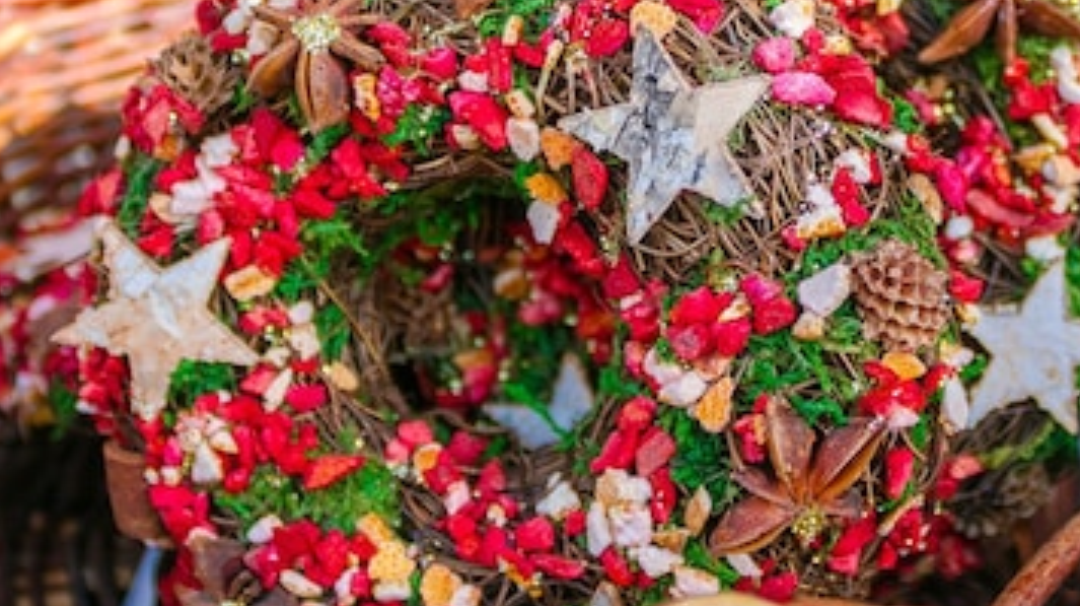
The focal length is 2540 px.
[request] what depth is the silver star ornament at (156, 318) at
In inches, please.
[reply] It's roughly 20.3 inches from the lens.
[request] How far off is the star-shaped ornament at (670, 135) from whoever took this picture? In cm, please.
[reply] Looks like 48.7 centimeters.
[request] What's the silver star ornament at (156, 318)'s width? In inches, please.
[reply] I'd say 1.5 inches.
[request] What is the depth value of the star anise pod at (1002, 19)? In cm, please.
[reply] Its depth is about 54.3 centimeters.
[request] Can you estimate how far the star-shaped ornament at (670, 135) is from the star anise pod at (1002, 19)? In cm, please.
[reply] About 9.3 centimeters apart.
